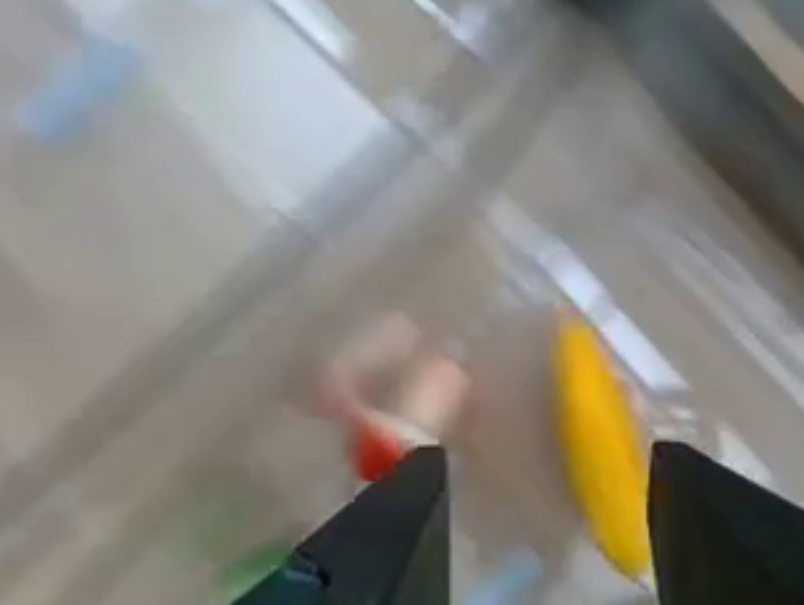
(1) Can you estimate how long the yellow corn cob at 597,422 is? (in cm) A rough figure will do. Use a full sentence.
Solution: Along its longest axis, the yellow corn cob at 597,422 measures 7 centimeters.
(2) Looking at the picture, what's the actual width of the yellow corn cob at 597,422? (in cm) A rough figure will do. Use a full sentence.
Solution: A gripper closing on the yellow corn cob at 597,422 needs an opening of about 2 centimeters.
